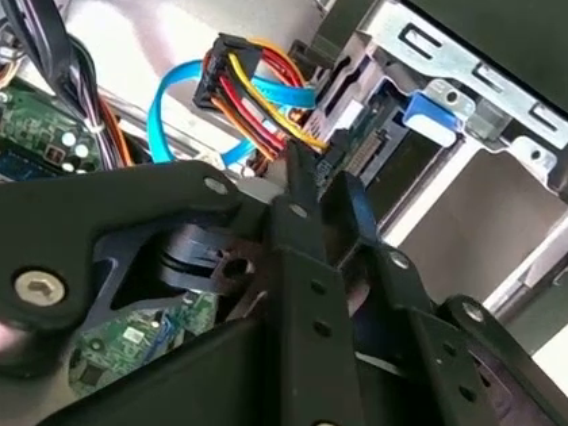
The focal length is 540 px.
In camera coordinates, the surface at (565, 180) has a depth of 17 centimeters.
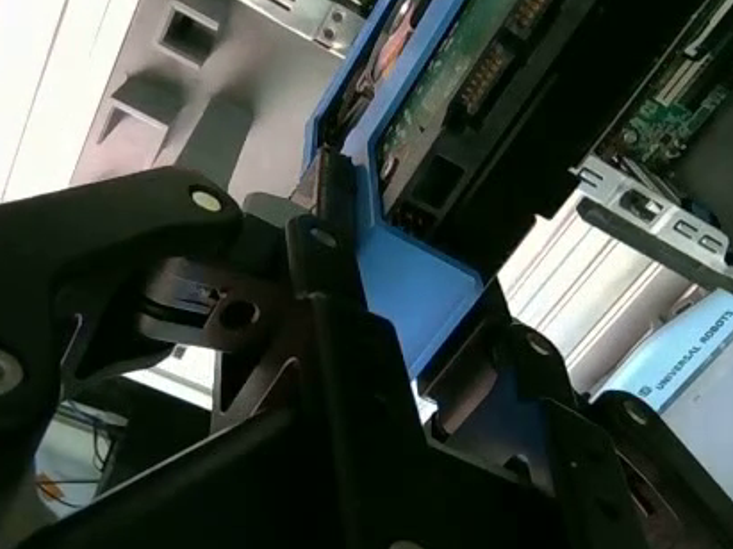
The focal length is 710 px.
In camera coordinates, the surface at (213, 232) has a depth of 10 centimeters.
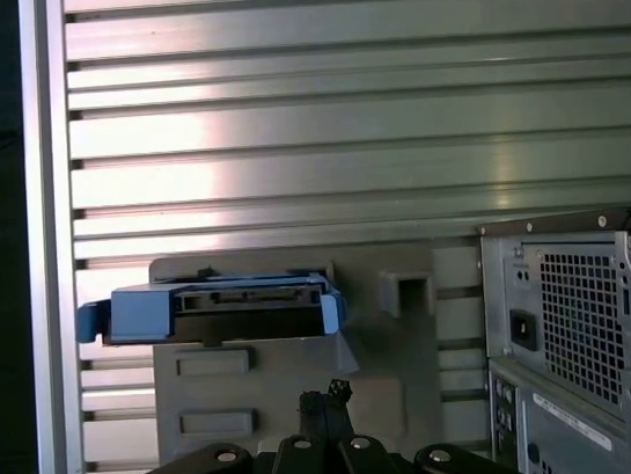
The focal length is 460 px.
In camera coordinates, the surface at (401, 268) has a depth of 35 centimeters.
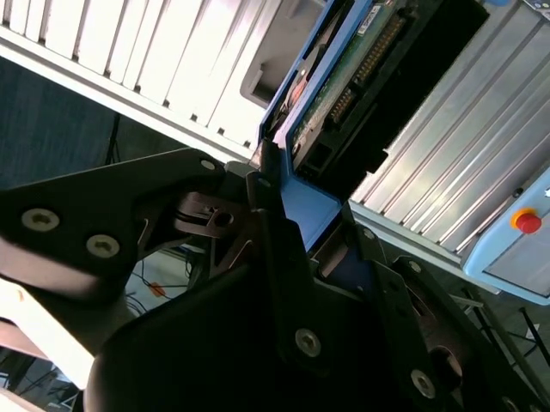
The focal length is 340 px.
In camera coordinates, the surface at (491, 360) has a depth of 9 centimeters.
